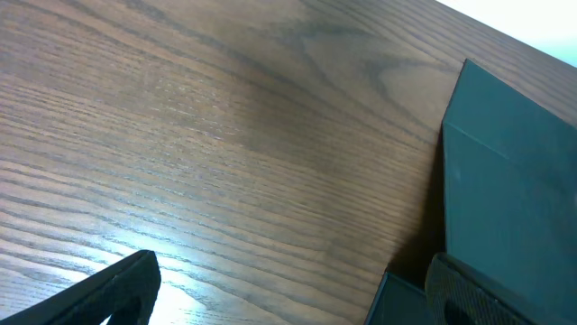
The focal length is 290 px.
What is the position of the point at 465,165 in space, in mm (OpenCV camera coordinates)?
(179, 2, 298)

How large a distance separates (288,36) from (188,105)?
0.11 meters

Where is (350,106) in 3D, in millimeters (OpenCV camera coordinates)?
(58, -56, 285)

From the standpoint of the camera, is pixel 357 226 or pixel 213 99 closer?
pixel 213 99

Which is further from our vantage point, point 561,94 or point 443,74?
point 561,94

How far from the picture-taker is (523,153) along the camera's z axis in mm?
331

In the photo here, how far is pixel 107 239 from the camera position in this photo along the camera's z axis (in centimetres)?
23.3

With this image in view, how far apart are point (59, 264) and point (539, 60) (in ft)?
1.73

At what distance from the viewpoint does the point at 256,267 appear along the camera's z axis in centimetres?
25.9

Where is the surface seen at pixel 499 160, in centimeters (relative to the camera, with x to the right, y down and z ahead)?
(23.1, -0.4, 32.0)

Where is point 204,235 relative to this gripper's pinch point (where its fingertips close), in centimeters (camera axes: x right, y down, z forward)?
(-7.3, 2.8, 15.5)

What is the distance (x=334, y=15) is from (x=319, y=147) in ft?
0.43

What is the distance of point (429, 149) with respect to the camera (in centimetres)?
30.4

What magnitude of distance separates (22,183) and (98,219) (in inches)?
2.35

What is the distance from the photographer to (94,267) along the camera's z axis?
230 mm

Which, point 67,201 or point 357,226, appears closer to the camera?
point 67,201

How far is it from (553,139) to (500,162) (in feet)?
0.29

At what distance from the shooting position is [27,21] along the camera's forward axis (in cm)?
22.4

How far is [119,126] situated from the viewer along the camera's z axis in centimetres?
23.7

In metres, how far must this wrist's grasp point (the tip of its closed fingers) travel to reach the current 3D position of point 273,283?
0.18

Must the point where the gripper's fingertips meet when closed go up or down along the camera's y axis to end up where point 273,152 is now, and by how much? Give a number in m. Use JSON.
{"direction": "up", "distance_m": 0.044}

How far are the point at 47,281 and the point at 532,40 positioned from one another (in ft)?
1.75

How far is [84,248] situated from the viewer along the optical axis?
229mm

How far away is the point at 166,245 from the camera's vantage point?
24.3 centimetres

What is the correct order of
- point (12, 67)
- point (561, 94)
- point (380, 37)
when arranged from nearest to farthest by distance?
point (12, 67)
point (380, 37)
point (561, 94)

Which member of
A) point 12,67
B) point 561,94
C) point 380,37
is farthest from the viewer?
point 561,94

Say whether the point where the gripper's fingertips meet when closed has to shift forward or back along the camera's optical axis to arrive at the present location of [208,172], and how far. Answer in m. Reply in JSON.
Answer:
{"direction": "forward", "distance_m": 0.157}
